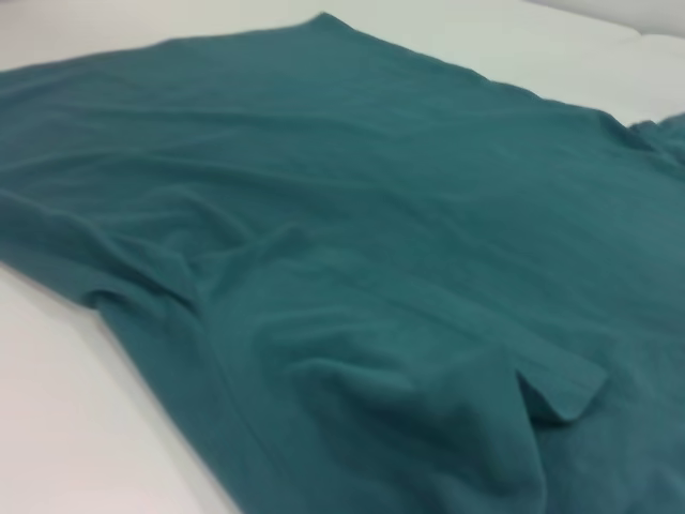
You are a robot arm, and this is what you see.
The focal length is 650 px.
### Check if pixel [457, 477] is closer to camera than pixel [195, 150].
Yes

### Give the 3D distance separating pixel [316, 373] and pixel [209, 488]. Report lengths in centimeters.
~6.9 cm

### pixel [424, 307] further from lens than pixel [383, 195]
No

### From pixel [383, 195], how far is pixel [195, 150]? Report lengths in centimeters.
~15.2 cm

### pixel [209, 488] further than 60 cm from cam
No

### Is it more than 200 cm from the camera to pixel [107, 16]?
No

